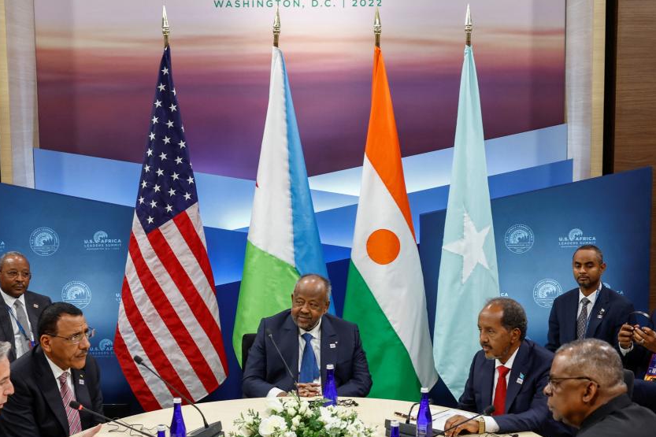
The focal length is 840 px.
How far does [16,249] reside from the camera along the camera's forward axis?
6086 mm

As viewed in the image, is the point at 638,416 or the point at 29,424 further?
the point at 29,424

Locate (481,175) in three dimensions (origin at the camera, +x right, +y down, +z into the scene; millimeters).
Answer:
(1076, -303, 5855)

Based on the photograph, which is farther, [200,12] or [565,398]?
[200,12]

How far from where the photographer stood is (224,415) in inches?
158

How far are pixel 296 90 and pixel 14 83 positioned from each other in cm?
213

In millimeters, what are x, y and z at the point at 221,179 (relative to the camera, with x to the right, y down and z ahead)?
(-849, -307, 6710)

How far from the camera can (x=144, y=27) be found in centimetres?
665

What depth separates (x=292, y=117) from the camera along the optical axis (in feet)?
19.4

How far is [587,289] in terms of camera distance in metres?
5.32

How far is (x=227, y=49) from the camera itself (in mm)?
6678

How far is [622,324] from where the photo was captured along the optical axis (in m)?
5.24

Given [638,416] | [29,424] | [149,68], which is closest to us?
[638,416]

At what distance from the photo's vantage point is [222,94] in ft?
22.0

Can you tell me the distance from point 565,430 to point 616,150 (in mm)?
2621

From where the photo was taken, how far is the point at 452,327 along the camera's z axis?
5.79 meters

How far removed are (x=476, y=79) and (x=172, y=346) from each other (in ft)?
9.21

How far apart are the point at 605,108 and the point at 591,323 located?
1.89 m

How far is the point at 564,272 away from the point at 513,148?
1164mm

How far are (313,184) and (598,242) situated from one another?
2.24 m

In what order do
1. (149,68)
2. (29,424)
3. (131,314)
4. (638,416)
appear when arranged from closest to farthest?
(638,416)
(29,424)
(131,314)
(149,68)

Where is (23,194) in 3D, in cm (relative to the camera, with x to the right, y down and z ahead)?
(-218, -17, 603)

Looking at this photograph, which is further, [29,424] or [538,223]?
[538,223]
